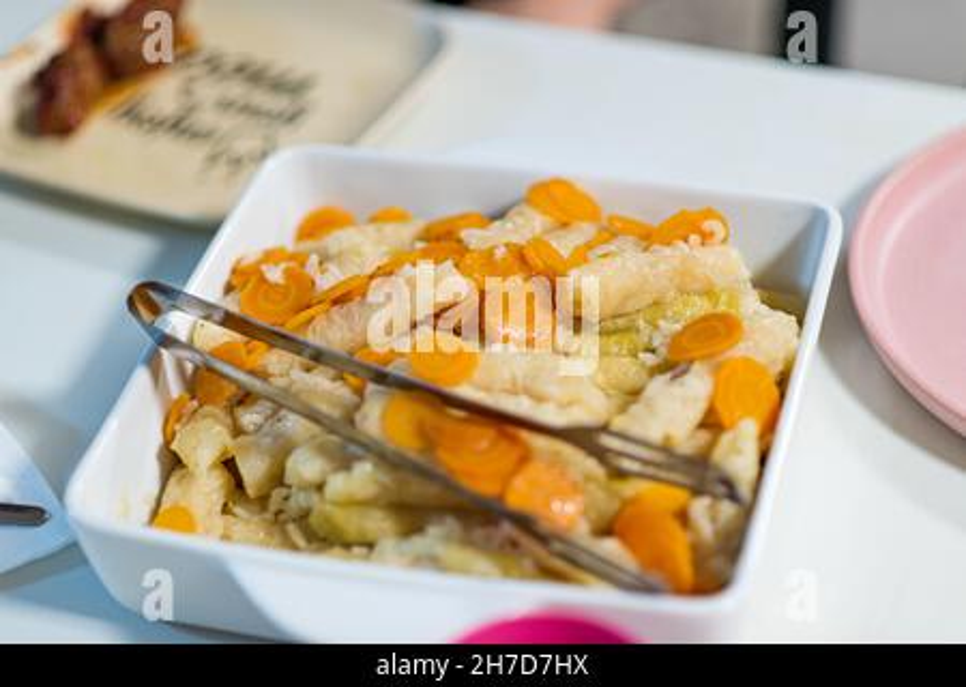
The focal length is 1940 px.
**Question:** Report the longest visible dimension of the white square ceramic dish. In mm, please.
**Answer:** around 259 millimetres

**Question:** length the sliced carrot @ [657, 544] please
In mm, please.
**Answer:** around 33 millimetres

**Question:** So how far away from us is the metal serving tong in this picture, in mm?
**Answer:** around 612 millimetres

